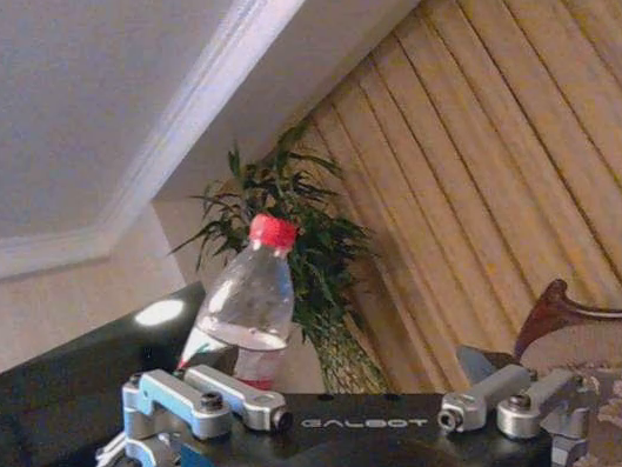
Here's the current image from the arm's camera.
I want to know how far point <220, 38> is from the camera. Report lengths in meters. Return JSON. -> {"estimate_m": 2.12}
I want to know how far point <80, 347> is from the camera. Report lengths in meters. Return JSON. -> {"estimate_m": 2.32}
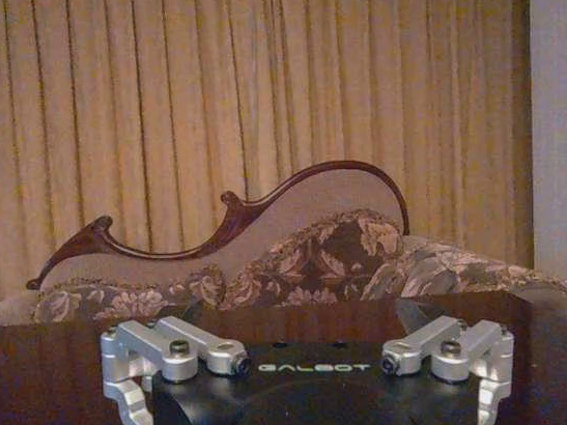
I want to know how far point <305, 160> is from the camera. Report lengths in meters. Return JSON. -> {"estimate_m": 2.35}
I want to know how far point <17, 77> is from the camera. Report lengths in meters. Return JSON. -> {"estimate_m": 2.19}
